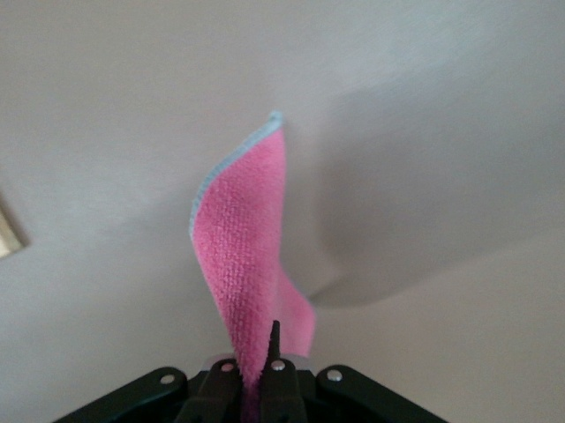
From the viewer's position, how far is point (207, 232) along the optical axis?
13.3 centimetres

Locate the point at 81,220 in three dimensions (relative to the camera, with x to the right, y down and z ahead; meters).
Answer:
(-0.213, 0.008, 0.356)

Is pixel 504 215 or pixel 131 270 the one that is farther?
pixel 131 270

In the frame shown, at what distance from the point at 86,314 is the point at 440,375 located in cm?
39.0

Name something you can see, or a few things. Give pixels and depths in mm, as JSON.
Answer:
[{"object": "pink cloth", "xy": [247, 237], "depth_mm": 133}]

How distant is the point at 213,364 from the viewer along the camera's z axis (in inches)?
4.73

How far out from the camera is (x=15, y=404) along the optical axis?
0.431 meters

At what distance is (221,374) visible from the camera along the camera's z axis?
0.113 metres

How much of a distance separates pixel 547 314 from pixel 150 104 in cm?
41.1

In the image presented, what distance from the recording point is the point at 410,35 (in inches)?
10.48

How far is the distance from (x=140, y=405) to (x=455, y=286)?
296mm

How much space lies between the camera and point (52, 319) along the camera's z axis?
0.396 metres

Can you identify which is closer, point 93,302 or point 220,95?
point 220,95

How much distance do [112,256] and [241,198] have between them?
0.282m

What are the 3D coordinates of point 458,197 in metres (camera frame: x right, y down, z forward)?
(0.150, -0.013, 0.294)

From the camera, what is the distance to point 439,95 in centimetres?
27.5

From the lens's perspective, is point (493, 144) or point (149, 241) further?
point (149, 241)

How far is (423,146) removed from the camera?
28.7cm
